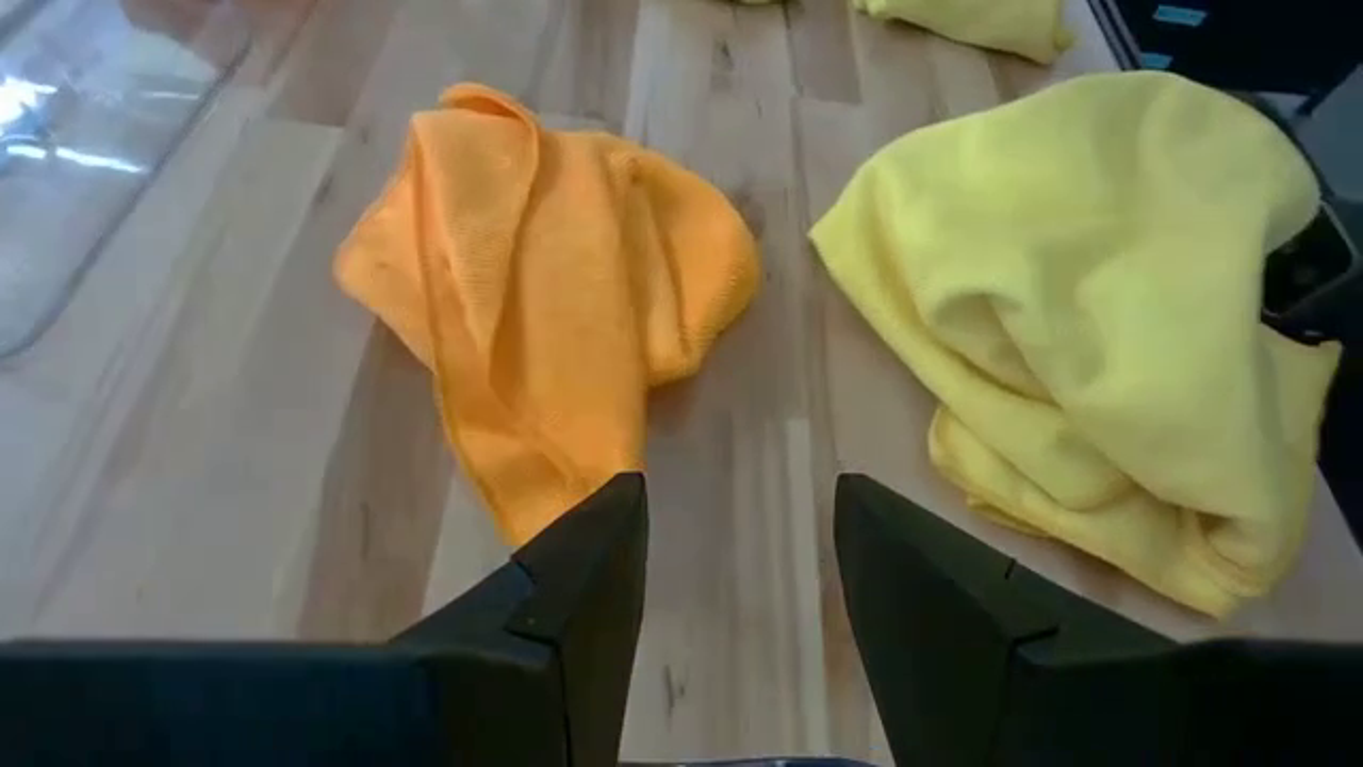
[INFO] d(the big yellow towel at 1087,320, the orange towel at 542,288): 194mm
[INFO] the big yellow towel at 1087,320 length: 209mm
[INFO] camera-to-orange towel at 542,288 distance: 260mm
